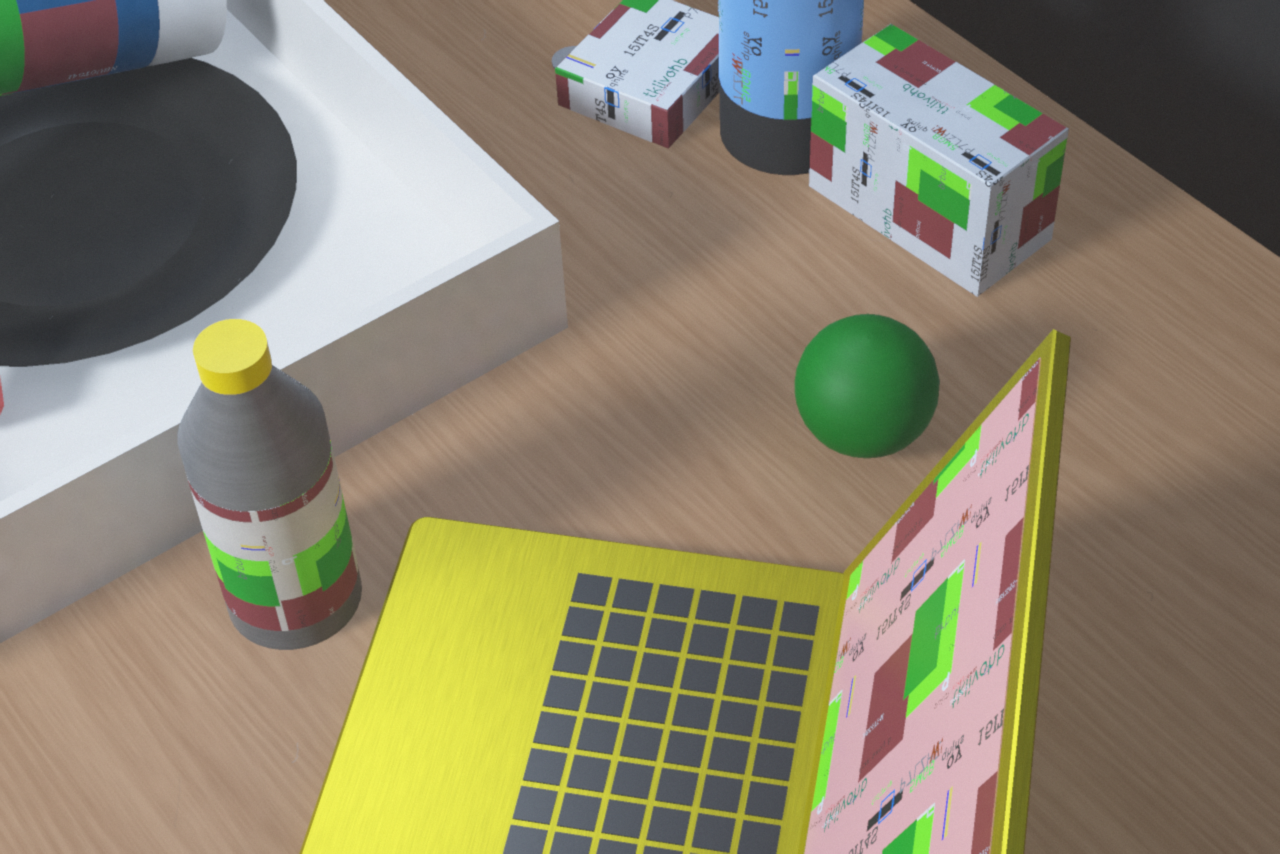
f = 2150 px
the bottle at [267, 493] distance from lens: 89.1 cm.
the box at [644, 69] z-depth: 118.8 cm.
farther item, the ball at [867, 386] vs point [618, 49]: Point [618, 49].
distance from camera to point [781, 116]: 113.8 cm.
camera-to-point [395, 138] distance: 114.8 cm.
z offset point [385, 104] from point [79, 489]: 18.4 cm.
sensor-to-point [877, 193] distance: 111.9 cm.
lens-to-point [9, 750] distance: 94.3 cm.
